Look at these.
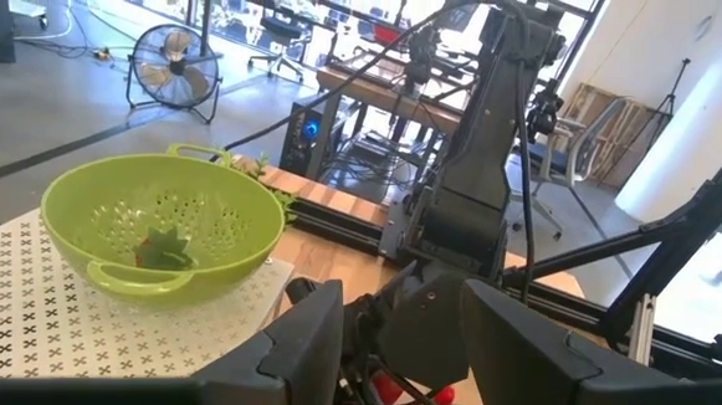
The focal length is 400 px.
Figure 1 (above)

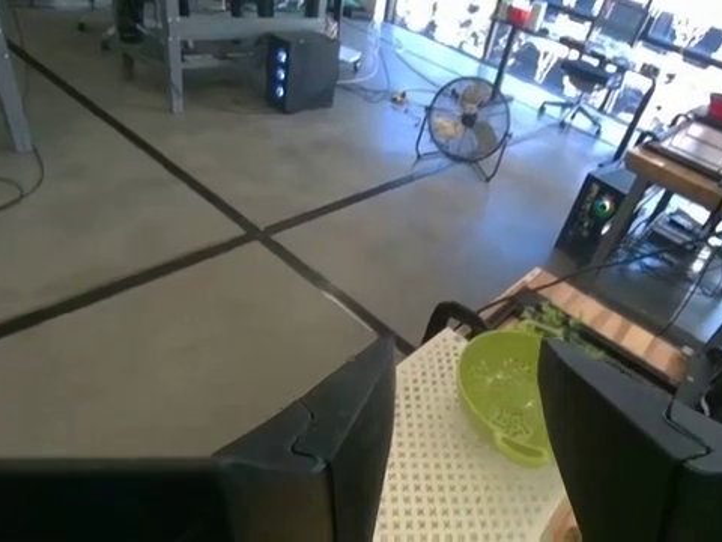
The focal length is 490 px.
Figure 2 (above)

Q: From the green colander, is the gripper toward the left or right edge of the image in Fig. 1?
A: right
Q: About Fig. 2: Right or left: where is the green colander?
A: right
